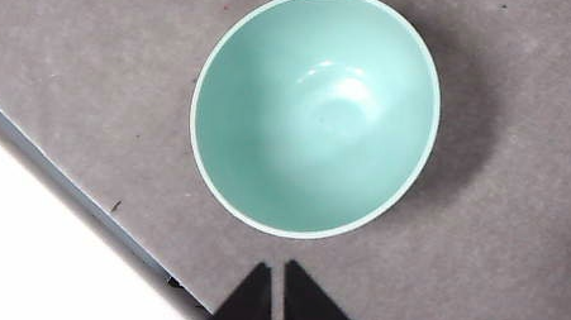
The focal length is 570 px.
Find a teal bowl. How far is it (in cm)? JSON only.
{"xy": [317, 100], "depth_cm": 32.5}
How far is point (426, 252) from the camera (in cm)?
28.8
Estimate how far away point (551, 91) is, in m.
0.284
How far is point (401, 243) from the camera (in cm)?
29.3
